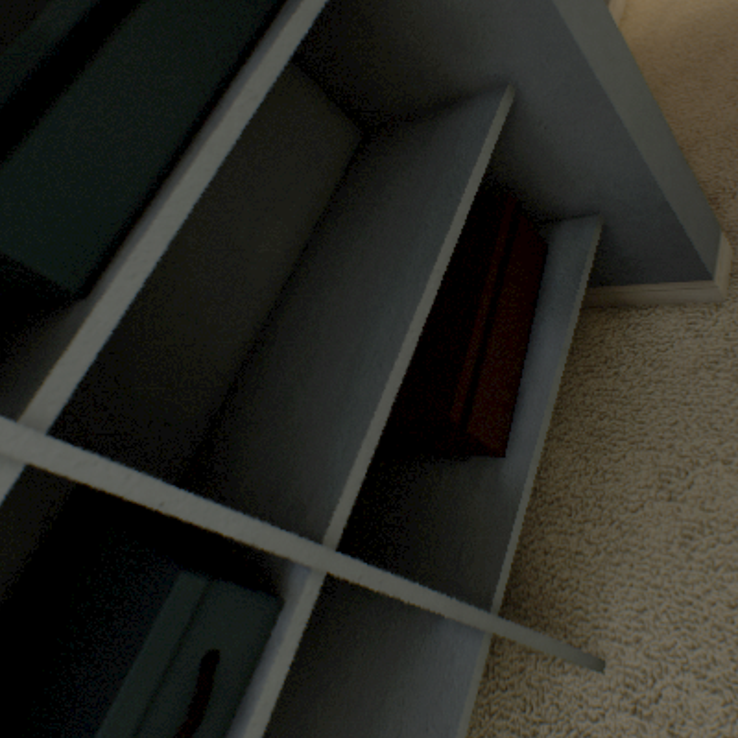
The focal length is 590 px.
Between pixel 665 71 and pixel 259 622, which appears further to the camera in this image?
pixel 665 71

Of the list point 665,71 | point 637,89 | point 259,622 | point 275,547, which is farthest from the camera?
point 665,71

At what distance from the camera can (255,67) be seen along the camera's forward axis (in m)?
0.55

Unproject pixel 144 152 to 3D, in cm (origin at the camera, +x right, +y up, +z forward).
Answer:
(-20, 20, 53)

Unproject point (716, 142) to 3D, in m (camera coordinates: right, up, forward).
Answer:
(0.82, 0.53, 1.25)

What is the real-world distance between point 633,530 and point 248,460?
0.68m

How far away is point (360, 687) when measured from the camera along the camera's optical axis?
2.96ft

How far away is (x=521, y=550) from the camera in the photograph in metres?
1.17

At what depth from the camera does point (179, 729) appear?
56cm

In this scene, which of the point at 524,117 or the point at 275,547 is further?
the point at 524,117

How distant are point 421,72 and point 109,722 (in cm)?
85

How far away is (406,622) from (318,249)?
1.86 feet

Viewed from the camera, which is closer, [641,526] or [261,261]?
[261,261]

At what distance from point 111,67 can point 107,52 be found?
0.01 meters

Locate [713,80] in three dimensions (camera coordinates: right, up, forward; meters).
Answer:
(0.88, 0.74, 1.34)

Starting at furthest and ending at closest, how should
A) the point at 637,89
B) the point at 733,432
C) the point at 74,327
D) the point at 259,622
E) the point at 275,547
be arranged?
the point at 733,432
the point at 637,89
the point at 259,622
the point at 275,547
the point at 74,327

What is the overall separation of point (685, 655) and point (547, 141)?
32.0 inches

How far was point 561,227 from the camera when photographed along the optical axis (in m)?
1.03

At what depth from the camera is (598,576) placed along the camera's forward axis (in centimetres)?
104

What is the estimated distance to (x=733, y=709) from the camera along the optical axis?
84cm

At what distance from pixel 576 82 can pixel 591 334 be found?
2.10 feet

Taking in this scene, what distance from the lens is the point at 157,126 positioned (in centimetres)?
54

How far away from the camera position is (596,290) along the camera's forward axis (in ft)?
4.03
